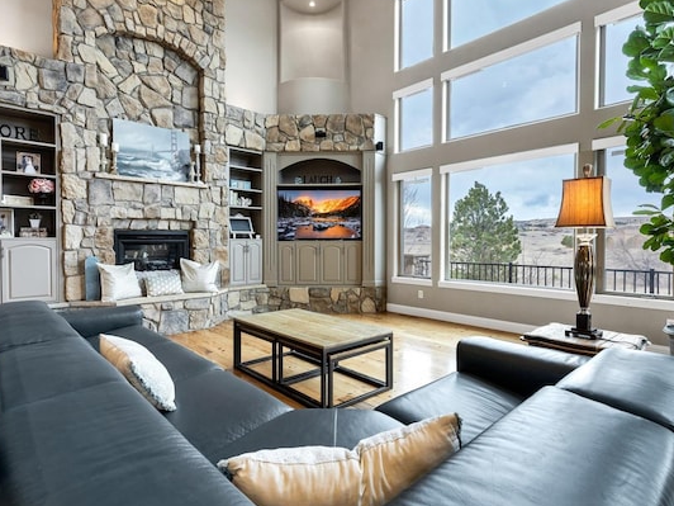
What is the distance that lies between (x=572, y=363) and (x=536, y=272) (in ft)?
11.0

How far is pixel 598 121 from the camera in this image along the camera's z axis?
4.16m

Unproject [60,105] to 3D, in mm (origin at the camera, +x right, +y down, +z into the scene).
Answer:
(-3080, -1632, 4326)

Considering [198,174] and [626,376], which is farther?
[198,174]

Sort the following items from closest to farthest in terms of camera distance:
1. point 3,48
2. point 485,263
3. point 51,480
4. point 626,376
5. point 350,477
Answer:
1. point 51,480
2. point 350,477
3. point 626,376
4. point 3,48
5. point 485,263

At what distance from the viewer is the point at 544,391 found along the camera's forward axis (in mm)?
1110

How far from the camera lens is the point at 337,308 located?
6.17 m

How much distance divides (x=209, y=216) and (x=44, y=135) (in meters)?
2.08

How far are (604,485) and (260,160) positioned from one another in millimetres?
6223

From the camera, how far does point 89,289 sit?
4496 millimetres

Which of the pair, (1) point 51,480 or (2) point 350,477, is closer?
(1) point 51,480

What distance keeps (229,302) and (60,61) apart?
3496 mm

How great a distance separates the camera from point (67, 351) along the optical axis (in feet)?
4.56

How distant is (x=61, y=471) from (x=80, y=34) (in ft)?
17.6

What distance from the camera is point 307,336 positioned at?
9.09 feet

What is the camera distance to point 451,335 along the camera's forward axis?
15.4 feet

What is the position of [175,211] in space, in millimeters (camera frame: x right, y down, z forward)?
(-2149, -553, 5191)

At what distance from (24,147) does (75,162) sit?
61cm

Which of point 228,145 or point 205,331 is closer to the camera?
point 205,331

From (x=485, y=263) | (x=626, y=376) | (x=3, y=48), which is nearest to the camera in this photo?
(x=626, y=376)

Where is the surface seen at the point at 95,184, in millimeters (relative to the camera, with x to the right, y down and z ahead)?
(-2834, -800, 4566)

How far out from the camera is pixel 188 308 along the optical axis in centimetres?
490

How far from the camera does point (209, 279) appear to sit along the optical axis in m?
5.21
